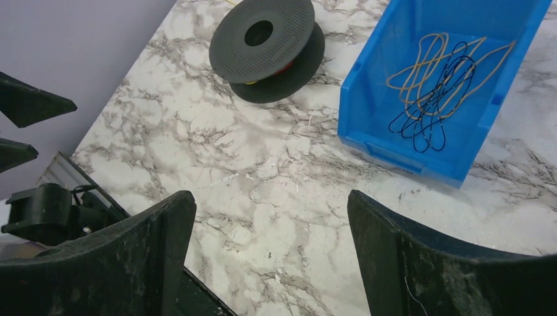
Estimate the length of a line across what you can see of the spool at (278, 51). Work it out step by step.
True size ~ 20.5 cm
Edges: (209, 51), (324, 51)
Size in the image = 324 - 209 = 115 px
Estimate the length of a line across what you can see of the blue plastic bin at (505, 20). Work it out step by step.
True size ~ 15.3 cm
Edges: (371, 35), (504, 99)
Size in the image = sqrt((504 - 371)**2 + (99 - 35)**2) = 148 px
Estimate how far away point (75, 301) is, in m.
0.064
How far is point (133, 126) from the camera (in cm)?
63.5
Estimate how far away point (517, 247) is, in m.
0.303
